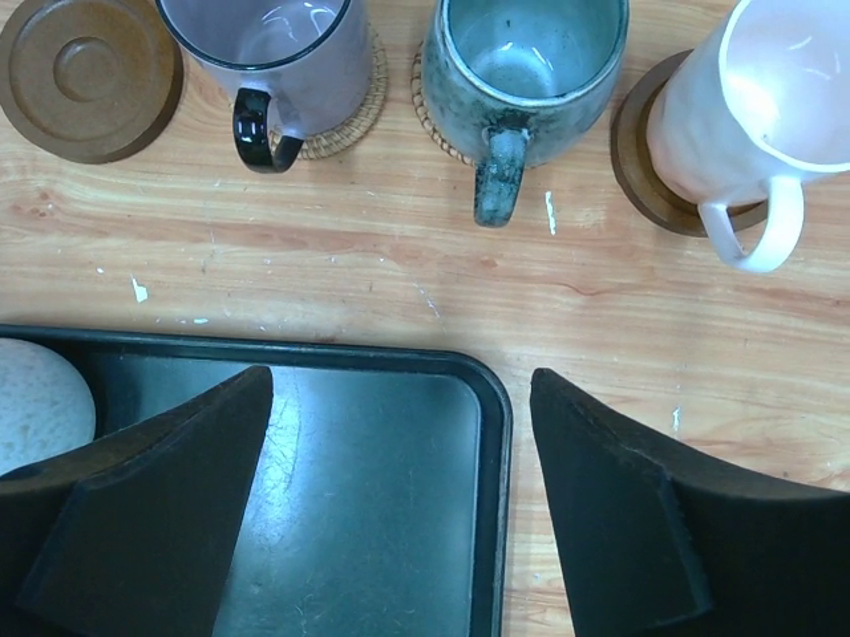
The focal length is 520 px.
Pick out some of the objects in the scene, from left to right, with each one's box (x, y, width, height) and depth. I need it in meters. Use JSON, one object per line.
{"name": "brown wooden coaster", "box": [0, 0, 183, 163], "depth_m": 0.309}
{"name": "white speckled bowl", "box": [0, 338, 96, 137], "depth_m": 0.255}
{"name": "dark green tray", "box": [0, 325, 511, 312], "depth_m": 0.306}
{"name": "purple mug", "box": [157, 0, 215, 173], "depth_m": 0.222}
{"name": "brown wooden coaster", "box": [299, 28, 89, 131], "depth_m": 0.305}
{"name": "woven coaster", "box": [410, 45, 64, 121], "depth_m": 0.306}
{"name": "teal ceramic mug", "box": [422, 0, 208, 227], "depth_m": 0.293}
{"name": "brown wooden coaster", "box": [611, 50, 155, 188], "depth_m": 0.296}
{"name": "white mug", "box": [647, 0, 203, 272], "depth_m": 0.285}

